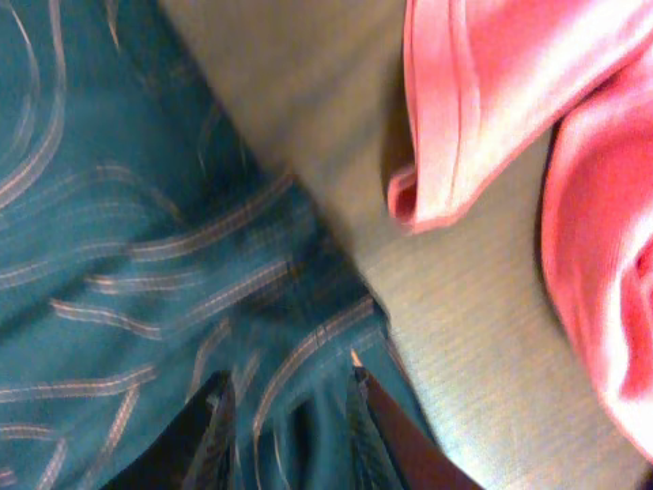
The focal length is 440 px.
**How far should the end effector advance along its axis to be level with the coral-red garment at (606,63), in cm? Tell me briefly.**
7.4 centimeters forward.

**What planar move lines the claw up with the coral-red garment, no forward motion, in cm? Answer in a sentence.**
Translate 9.7 centimeters right and 6.5 centimeters up.

